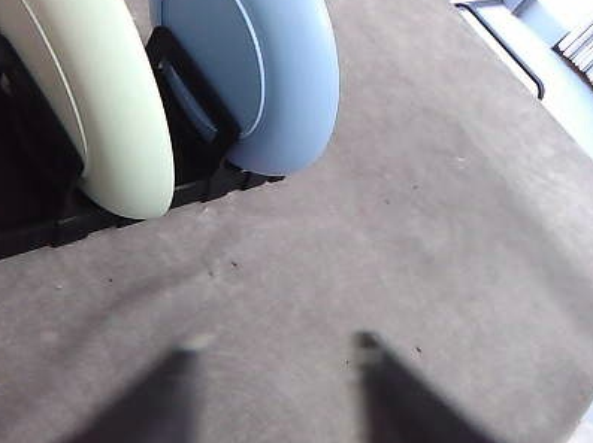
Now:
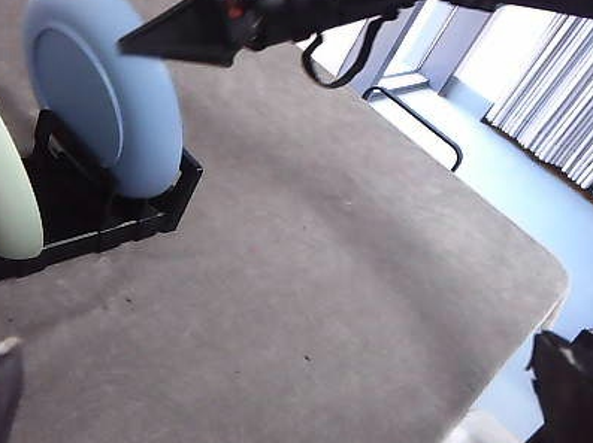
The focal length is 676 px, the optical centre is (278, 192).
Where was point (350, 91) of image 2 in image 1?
[463, 20]
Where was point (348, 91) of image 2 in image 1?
[462, 20]
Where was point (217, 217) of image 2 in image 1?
[326, 166]
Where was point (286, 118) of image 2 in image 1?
[397, 48]
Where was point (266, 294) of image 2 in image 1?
[376, 267]
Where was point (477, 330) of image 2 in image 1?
[589, 326]
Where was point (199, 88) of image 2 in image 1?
hidden
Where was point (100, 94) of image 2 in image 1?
[245, 29]
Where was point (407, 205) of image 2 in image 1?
[520, 167]
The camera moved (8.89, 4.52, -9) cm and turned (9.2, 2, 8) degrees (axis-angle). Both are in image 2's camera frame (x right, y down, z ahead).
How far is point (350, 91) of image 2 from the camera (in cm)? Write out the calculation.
Match in image 1: (463, 20)
Lens distortion: small
Without the rotation = (463, 20) rotated by (-9.2, -2, -8) degrees = (416, 111)
Disparity in x = 416 − 350 = 66 px
Pixels from centre = 416 − 278 = 138 px
Depth = (focal length × move right − pixels from centre × move ahead) ÷ disparity = (676 × 8.89 − 138 × (-9)) ÷ 66 = (6009.64 − (-1242)) ÷ 66 = 7251.64 ÷ 66 = 109.9 cm
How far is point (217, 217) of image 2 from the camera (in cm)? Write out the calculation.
Match in image 1: (326, 166)
Lens distortion: small
Without the rotation = (326, 166) rotated by (-9.2, -2, -8) degrees = (306, 270)
Disparity in x = 306 − 217 = 89 px
Pixels from centre = 306 − 278 = 28 px
Depth = (focal length × move right − pixels from centre × move ahead) ÷ disparity = (676 × 8.89 − 28 × (-9)) ÷ 89 = (6009.64 − (-252)) ÷ 89 = 6261.64 ÷ 89 = 70.4 cm
